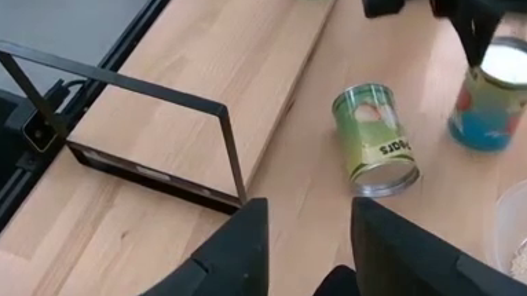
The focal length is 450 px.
How far does the hand have to reach forward to get level with the green-labelled can at column 381, row 168 (cm)?
=> Roughly 29.4 cm.
Along the tool's pointing axis, how far past the tip is the pale-blue-topped can at column 501, row 83 (cm)?
=> 30.4 cm more.
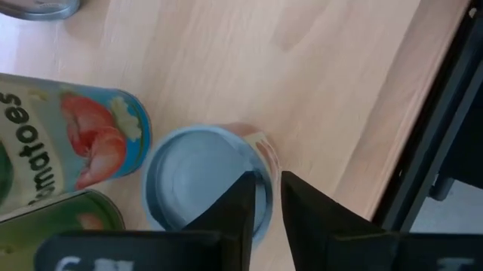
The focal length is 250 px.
How far does the hand have to reach forward to get level with the tomato-labelled can at column 76, row 131 (cm)?
=> Roughly 1.4 cm.
Along the tool's pointing axis, how far past the tip is the tomato can at column 204, row 155 (cm)?
=> 1.8 cm more.
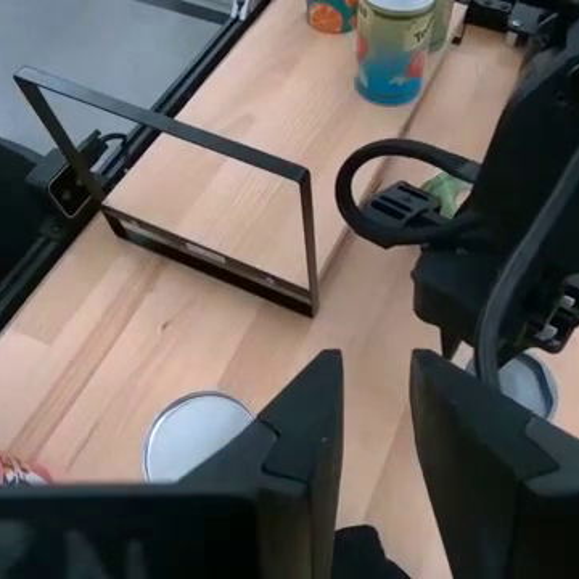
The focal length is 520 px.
How far does the hand have to reach forward to get level with the green-labelled can at column 381, row 63 (cm)?
=> Roughly 40.5 cm.
